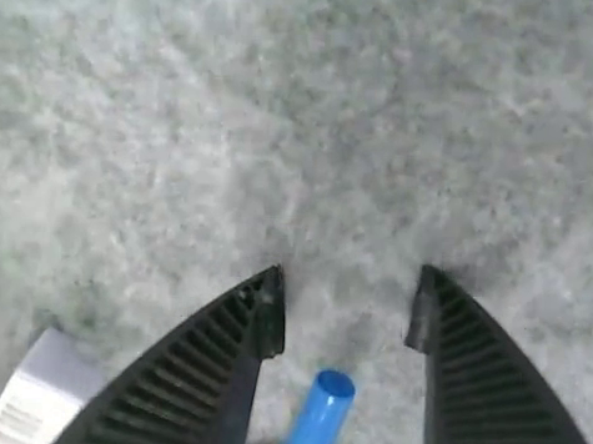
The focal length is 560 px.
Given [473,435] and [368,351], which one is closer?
[473,435]

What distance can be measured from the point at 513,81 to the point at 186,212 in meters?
0.07

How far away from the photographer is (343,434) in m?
0.14

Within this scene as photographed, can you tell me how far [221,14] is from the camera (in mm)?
104

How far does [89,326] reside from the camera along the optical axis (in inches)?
5.30

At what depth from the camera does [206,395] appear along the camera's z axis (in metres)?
0.10

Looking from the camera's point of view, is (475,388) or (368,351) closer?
(475,388)

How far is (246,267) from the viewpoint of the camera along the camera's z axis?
0.12m

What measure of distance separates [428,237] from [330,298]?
2.6cm

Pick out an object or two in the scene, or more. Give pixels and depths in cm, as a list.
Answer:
- blue marker (313,409): 12.6 cm

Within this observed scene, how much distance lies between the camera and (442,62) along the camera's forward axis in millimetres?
102

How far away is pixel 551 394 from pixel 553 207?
39 millimetres

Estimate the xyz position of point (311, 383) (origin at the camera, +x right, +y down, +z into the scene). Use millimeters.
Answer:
(4, 38, 134)

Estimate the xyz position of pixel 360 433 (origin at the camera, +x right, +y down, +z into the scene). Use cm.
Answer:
(1.6, 5.1, 13.9)

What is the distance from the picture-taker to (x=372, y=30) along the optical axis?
0.334 ft

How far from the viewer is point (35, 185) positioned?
0.401 feet

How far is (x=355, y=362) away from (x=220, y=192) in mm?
50
